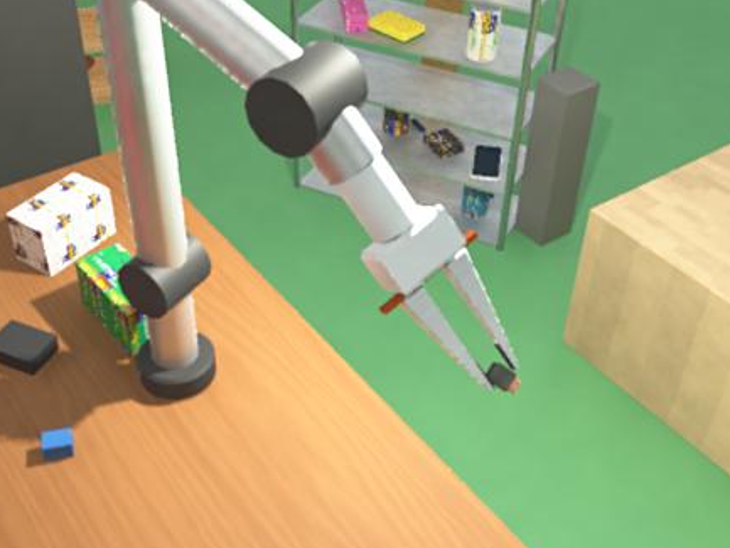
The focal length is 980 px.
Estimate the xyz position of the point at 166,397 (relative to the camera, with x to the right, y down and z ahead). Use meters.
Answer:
(-0.238, 0.147, 1.170)

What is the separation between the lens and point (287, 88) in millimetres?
773

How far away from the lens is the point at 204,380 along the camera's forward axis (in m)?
1.178

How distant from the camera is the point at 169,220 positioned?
1.034m

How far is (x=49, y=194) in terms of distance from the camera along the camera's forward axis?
1359 millimetres

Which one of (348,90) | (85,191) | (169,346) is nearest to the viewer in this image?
(348,90)

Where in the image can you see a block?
(58, 444)

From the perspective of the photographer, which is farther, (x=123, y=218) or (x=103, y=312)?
(x=123, y=218)

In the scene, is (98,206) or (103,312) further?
(98,206)

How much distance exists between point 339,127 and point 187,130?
2044 millimetres

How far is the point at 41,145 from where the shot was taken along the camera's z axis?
1726mm

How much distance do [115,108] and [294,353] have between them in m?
0.422

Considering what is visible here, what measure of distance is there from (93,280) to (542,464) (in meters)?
1.010

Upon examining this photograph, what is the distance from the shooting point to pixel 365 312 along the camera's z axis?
2.201 meters

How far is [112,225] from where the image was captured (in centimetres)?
141.2

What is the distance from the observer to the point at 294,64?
2.597ft

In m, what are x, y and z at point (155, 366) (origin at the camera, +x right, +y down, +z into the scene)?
(-0.250, 0.111, 1.170)

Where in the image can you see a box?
(61, 223)

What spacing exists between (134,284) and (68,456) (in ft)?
0.693
